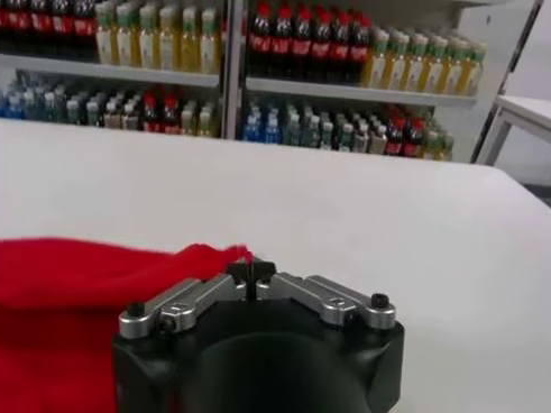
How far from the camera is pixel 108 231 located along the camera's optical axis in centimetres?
38.4

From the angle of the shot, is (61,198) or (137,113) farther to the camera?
(137,113)

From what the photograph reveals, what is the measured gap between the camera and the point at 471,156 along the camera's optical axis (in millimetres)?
1500

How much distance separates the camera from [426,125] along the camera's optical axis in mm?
1569

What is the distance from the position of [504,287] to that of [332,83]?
1133mm

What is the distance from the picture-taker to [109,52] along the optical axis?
129.4 centimetres

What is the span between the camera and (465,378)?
0.949 ft

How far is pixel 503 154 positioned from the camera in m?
2.280

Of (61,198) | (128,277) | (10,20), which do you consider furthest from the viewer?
(10,20)

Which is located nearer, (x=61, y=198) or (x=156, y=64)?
(x=61, y=198)

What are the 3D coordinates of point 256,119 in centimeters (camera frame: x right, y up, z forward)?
(-7.7, 34.1, 146.5)

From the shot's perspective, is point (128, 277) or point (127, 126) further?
point (127, 126)

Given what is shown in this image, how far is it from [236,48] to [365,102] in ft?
2.354

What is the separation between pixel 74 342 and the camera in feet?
0.870

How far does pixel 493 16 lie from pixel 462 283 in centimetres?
141.0

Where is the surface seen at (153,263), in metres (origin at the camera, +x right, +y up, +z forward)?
(-0.115, -0.053, 0.342)

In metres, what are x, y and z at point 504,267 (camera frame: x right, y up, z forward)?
(0.253, -0.068, 0.420)

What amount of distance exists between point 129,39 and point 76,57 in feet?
0.683

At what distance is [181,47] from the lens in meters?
1.320

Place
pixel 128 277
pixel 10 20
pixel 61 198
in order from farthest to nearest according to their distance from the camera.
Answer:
pixel 10 20 > pixel 61 198 > pixel 128 277

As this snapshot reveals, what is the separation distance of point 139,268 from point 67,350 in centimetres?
9.3

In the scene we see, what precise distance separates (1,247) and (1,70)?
1487 millimetres

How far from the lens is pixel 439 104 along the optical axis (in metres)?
1.438
